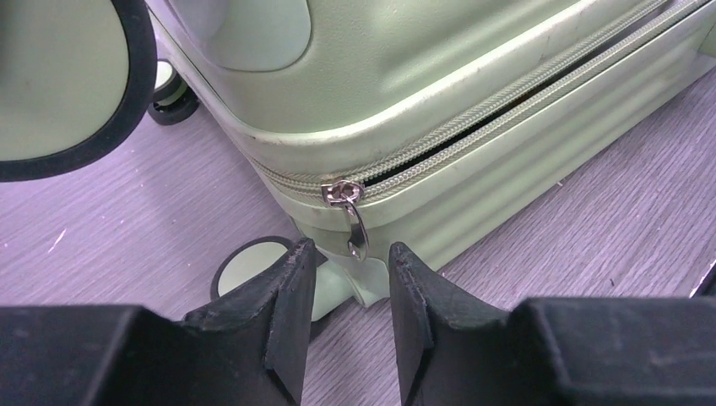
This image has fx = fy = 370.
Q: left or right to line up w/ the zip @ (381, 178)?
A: Right.
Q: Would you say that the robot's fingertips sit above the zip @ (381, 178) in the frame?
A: No.
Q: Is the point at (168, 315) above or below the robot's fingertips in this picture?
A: Below.
